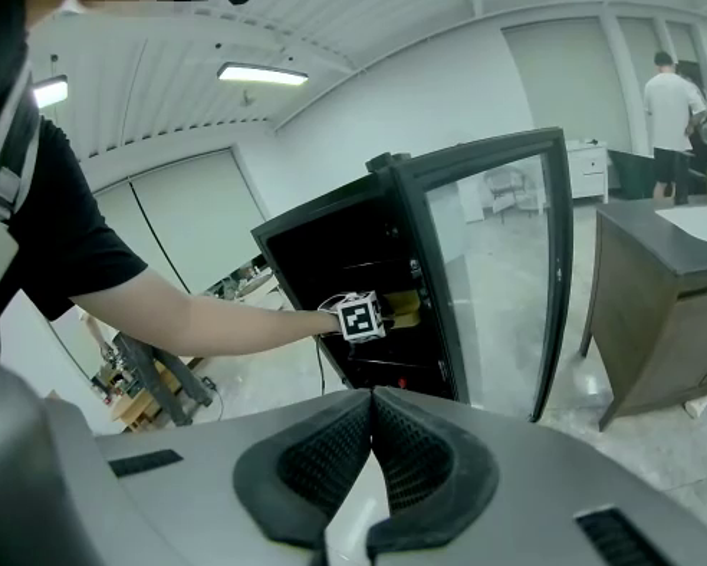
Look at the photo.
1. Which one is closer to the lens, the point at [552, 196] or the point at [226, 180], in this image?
The point at [552, 196].
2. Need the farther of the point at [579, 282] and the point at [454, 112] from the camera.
The point at [454, 112].
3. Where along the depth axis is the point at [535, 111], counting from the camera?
1.83 m.
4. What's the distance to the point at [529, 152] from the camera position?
0.26 m.
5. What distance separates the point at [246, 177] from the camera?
3.53 m.
